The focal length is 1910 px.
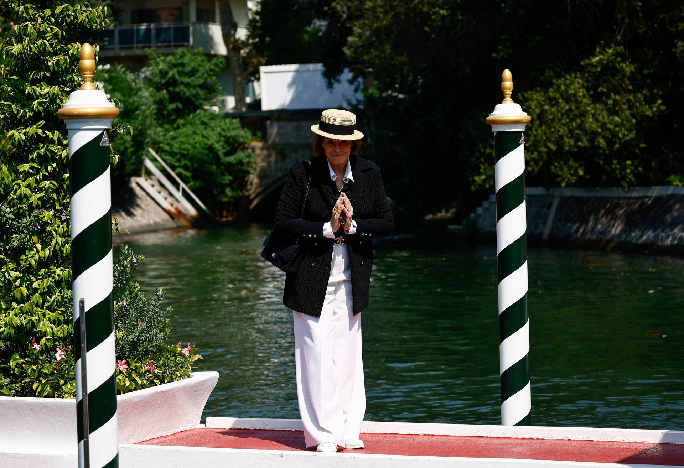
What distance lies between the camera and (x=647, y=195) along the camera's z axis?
5016cm

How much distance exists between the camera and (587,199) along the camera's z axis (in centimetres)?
5374

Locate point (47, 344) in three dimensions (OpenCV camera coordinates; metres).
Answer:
(-1.99, 0.75, 12.94)

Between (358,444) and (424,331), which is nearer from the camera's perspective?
(358,444)

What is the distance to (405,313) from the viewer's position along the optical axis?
3163 centimetres

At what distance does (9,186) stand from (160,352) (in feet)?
5.11

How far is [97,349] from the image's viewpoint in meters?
9.66

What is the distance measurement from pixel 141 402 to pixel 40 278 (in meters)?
1.85

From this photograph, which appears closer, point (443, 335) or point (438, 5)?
point (443, 335)

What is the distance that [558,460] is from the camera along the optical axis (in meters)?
9.80

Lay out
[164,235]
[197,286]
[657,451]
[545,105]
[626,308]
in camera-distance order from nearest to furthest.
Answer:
[657,451], [626,308], [197,286], [545,105], [164,235]

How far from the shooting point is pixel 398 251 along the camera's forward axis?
53.2 meters

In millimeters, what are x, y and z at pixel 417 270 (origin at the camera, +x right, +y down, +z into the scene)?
(1730, 835, 43760)

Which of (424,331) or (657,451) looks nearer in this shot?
(657,451)

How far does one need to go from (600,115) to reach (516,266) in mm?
36270

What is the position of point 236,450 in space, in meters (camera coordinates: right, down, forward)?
(-0.57, 1.18, 10.44)

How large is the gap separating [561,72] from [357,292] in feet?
126

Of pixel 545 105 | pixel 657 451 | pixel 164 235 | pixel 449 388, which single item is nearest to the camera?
pixel 657 451

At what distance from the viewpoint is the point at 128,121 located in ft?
230

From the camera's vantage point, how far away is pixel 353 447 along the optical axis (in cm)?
1139

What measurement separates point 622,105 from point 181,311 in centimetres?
1924

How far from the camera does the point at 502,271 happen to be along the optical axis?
12.3 metres

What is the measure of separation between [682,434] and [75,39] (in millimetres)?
5705
